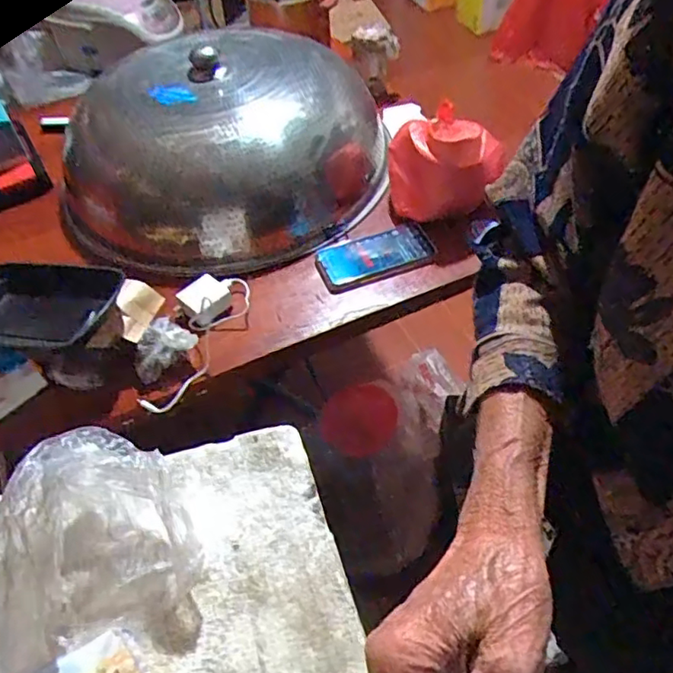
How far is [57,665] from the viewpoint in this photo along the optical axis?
35.8cm

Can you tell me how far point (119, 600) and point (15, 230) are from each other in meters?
0.773

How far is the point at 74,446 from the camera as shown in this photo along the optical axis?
41.5cm

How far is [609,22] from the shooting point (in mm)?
272

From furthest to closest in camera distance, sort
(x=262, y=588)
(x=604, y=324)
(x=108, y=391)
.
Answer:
(x=108, y=391) > (x=262, y=588) > (x=604, y=324)

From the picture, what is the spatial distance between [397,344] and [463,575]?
4.378ft

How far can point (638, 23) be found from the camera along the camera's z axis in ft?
0.704

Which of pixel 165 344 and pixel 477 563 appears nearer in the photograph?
pixel 477 563

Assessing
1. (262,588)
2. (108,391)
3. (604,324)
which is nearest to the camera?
(604,324)

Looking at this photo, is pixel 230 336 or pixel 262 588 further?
pixel 230 336

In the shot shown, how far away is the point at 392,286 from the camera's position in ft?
2.786

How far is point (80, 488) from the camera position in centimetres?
41.4

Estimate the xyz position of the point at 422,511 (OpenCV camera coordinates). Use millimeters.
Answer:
(146, 297, 1025)

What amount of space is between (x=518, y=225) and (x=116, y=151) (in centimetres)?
77.9

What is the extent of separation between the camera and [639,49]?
216 mm

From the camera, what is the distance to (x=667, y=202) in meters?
0.214

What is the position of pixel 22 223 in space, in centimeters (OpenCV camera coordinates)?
(-50.5, -18.2, 97.4)

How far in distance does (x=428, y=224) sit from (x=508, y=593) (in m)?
0.703

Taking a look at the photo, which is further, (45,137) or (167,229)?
(45,137)

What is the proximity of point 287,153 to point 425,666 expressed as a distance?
75.1 cm

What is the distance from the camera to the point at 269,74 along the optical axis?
92.1 cm

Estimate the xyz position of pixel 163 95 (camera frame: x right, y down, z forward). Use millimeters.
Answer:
(-268, -373, 939)

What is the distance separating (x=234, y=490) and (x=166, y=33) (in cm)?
185.1
